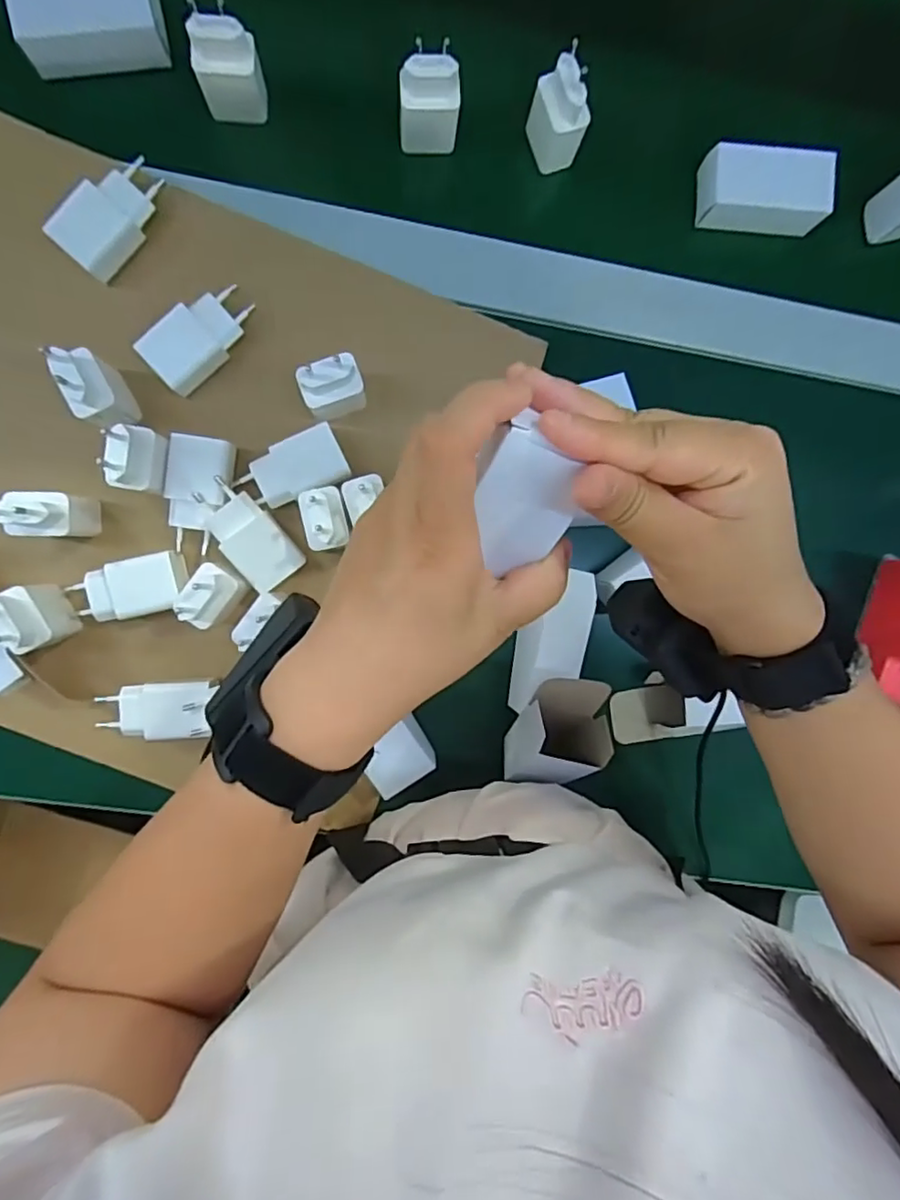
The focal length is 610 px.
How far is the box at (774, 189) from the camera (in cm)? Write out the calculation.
Opposite edges: (696, 183), (835, 196)
Actual span ≈ 10.3 cm
Span in pixels = √((835 - 696)² + (196 - 183)²) = 140 px
Depth = focal length × actual span / span in pixels = 610 × 10.3 / 140 = 44.9 cm
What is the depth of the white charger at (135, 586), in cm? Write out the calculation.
Opposite edges: (69, 588), (185, 563)
Actual span ≈ 8.1 cm
Span in pixels = √((185 - 69)² + (588 - 563)²) = 119 px
Depth = focal length × actual span / span in pixels = 610 × 8.1 / 119 = 41.5 cm
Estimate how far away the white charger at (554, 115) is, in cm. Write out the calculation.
Opposite edges: (577, 41), (541, 174)
Actual span ≈ 9.6 cm
Span in pixels = √((577 - 541)² + (174 - 41)²) = 138 px
Depth = focal length × actual span / span in pixels = 610 × 9.6 / 138 = 42.4 cm
